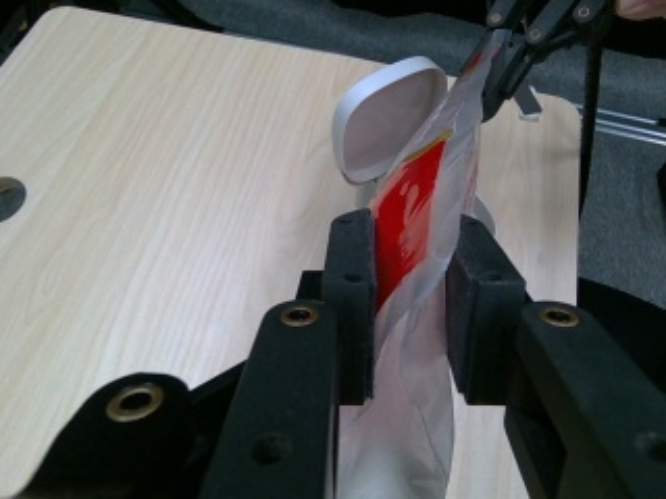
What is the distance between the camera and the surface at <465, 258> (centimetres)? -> approximately 9.1cm
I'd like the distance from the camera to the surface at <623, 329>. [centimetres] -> approximately 42.0cm
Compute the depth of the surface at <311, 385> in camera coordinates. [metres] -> approximately 0.062m
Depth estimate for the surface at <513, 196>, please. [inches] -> approximately 16.0in
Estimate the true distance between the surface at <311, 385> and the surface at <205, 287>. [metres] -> approximately 0.335m
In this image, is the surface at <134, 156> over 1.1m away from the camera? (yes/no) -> no
